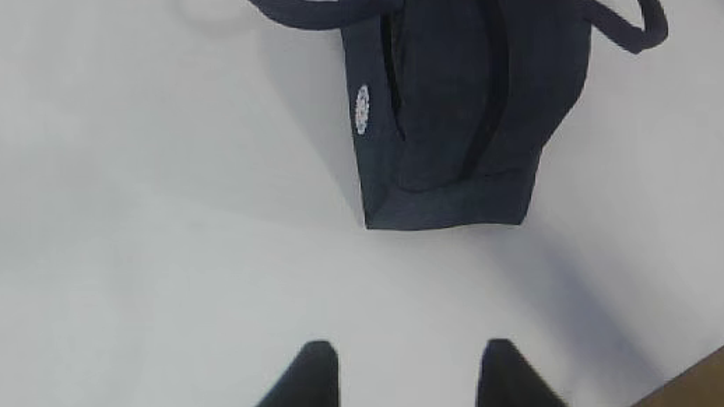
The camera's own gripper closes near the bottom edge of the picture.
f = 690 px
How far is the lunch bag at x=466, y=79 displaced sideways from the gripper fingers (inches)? Just about 1.3 in right.
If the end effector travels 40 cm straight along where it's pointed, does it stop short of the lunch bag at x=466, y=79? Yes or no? No.
